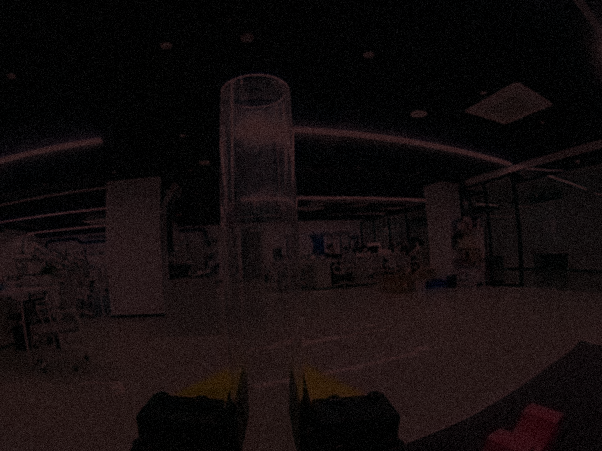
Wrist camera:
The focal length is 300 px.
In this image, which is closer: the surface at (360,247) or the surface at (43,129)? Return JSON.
{"estimate": "surface at (43,129)"}

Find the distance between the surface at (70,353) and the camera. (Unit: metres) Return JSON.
{"estimate_m": 2.21}

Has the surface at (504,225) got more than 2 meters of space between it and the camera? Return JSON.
{"estimate": true}

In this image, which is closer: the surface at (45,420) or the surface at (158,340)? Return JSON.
{"estimate": "surface at (45,420)"}

